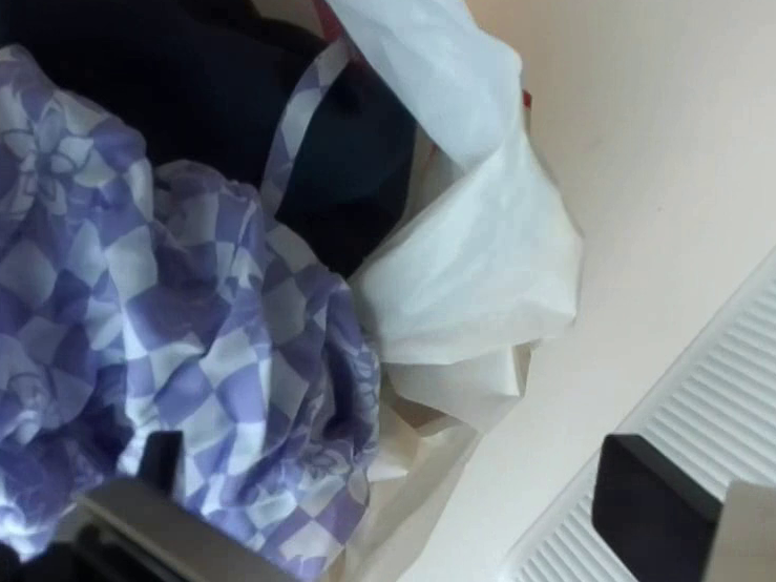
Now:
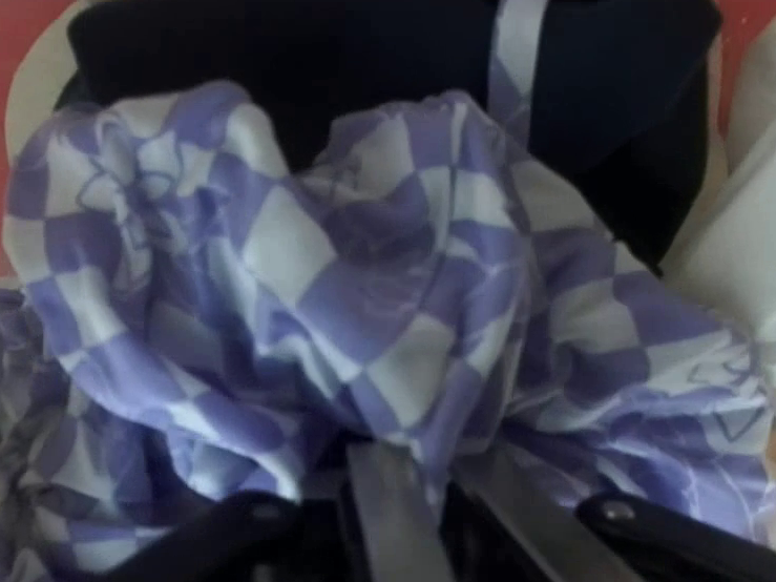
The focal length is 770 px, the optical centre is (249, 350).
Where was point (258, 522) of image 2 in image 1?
on the gripper
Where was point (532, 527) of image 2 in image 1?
on the gripper
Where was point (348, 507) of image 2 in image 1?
on the gripper
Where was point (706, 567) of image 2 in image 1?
on the gripper
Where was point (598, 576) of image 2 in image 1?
on the gripper
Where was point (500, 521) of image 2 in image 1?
on the gripper
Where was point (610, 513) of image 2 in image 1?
on the gripper
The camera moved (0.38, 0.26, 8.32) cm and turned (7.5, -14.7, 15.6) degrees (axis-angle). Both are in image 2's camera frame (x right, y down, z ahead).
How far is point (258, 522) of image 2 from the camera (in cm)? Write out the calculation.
Match in image 1: it moves with the camera, so can't triangulate
Depth ≈ 11.4 cm
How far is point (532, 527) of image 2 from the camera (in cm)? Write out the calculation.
Match in image 1: it moves with the camera, so can't triangulate
Depth ≈ 11.0 cm
